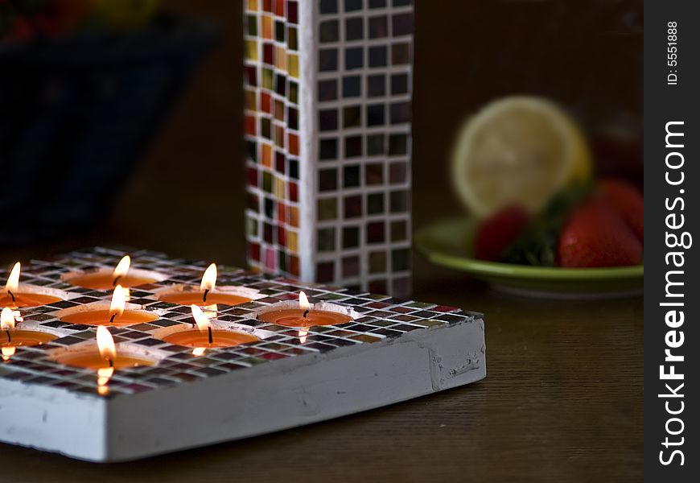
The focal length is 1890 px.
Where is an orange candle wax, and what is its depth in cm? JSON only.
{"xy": [107, 316], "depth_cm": 73.3}
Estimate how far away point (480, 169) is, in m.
0.93
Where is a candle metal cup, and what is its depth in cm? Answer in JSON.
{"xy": [110, 279], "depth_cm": 79.5}
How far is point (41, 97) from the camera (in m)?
0.92
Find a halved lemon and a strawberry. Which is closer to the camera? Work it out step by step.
Halved lemon: at (518, 155), depth ~ 93.1 cm
Strawberry: at (598, 237), depth ~ 82.3 cm
Comparison: 82.3 < 93.1
Closer to the camera: strawberry
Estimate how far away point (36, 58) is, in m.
0.91
